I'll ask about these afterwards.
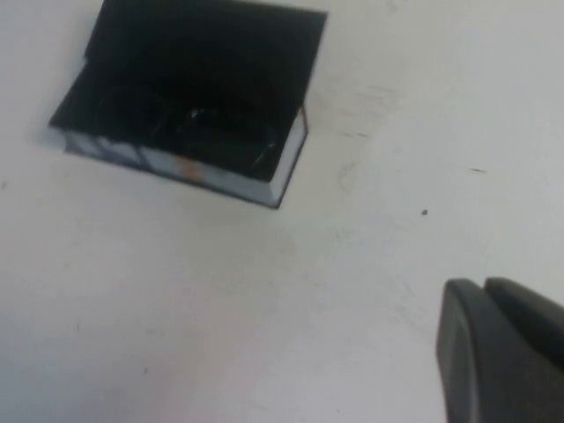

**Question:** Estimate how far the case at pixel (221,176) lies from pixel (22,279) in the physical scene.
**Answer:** 6.0 in

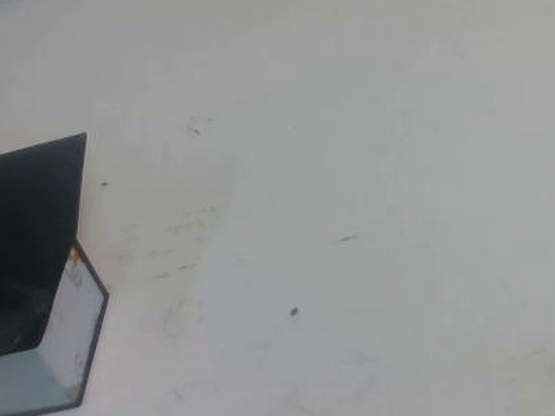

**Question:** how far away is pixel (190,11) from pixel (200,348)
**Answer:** 14.9 in

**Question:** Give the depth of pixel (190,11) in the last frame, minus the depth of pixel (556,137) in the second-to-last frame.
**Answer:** 12.1 in

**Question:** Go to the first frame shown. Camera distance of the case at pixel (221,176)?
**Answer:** 13.9 in

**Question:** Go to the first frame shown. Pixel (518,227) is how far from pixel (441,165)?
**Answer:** 2.5 in

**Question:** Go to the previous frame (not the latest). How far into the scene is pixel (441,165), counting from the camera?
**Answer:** 14.5 in

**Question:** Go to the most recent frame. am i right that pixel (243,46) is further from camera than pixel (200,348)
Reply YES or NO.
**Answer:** YES

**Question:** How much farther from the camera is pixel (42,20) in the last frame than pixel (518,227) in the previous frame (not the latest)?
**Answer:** 16.8 in

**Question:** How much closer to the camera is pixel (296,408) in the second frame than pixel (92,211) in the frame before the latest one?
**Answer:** 2.5 in

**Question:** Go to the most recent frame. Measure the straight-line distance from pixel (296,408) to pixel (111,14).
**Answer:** 19.2 in

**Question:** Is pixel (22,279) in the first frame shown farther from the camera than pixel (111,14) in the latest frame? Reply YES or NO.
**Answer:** NO

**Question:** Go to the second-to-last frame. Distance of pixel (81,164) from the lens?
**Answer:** 15.9 in

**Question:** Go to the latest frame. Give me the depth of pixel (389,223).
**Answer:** 15.4 in

